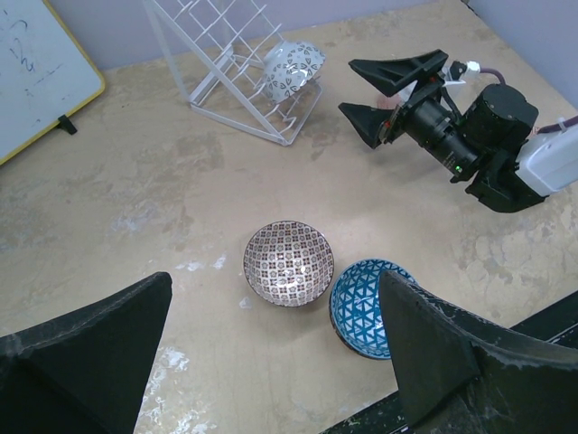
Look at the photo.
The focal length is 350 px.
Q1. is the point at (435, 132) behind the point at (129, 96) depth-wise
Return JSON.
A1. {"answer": false}

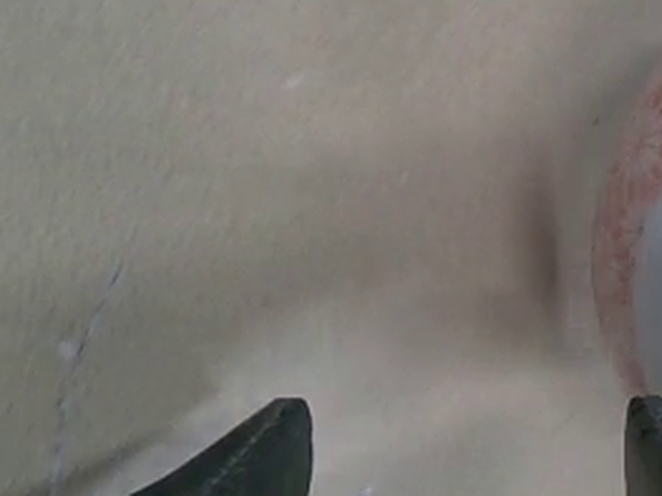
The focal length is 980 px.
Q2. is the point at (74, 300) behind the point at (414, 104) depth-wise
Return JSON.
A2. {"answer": false}

